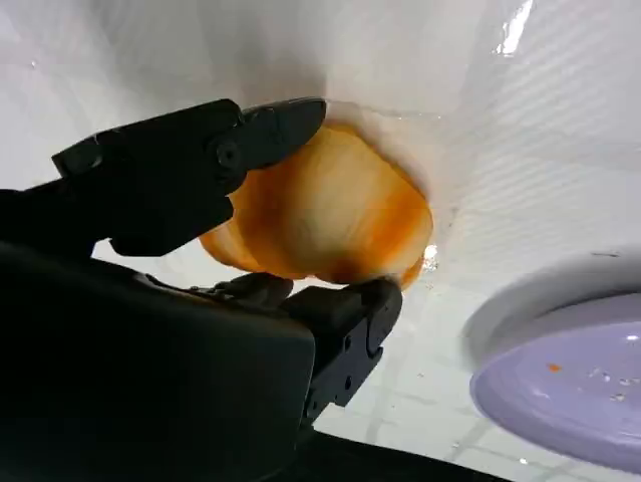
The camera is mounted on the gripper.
[request] Depth to pixel (551, 274), please.
[reply] 176 mm
[request] the depth at pixel (495, 208)?
[reply] 159 mm
[request] Guess how far pixel (434, 201) is from the lens.
[reply] 165 mm
[request] I'd like the distance from the camera to pixel (367, 406).
[reply] 360 mm
[request] Taking pixel (594, 304) as the closer one, how much farther is pixel (456, 384)?
[reply] 117 mm
[request] How far is pixel (526, 267) from me, looking through this camera?
[reply] 178 mm
